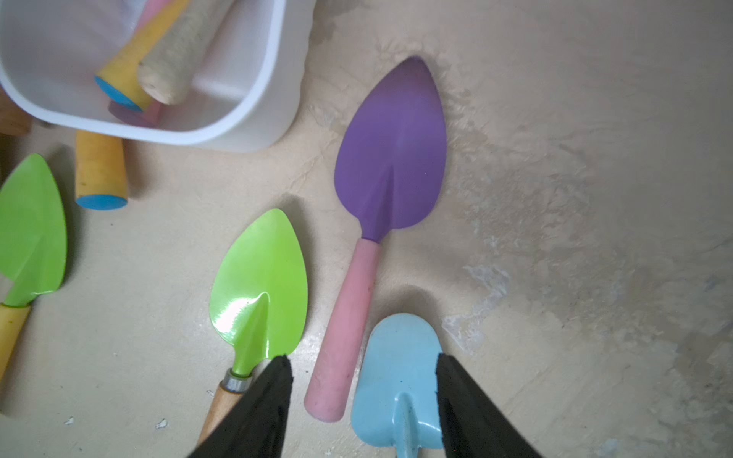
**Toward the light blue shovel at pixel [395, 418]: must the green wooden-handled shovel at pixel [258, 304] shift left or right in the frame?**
Right

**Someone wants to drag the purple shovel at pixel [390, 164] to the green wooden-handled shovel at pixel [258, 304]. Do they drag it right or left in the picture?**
Left

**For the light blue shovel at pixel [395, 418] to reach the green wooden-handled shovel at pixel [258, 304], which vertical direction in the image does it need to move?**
Up

